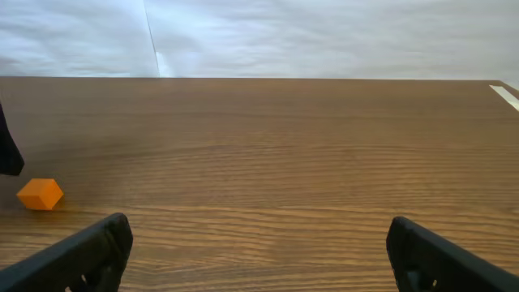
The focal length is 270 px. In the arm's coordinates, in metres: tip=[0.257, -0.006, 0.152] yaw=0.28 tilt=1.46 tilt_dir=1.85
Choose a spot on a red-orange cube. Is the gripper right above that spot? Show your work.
Red-orange cube: at (40, 195)
Spot straight below the gripper: below the picture
Gap right in the picture ≈ -0.248 m
Gap up in the picture ≈ 0.144 m
Picture right, in the arm's axes = (cos(yaw), sin(yaw)) = (cos(0.28), sin(0.28)) = (0.961, 0.276)
Picture up, in the arm's axes = (-sin(yaw), cos(yaw)) = (-0.276, 0.961)
Move = gap right × picture right + gap up × picture up = -0.248 × (0.961, 0.276) + 0.144 × (-0.276, 0.961) = (-0.278, 0.070) m
New position = tip + move = (0.257, -0.006) + (-0.278, 0.070) = (-0.021, 0.064) m
Distance to move = √((-0.278)² + 0.070²) = 0.287 m
Lined up (within 0.02 m)? 0.287 ≥ 0.02, so no
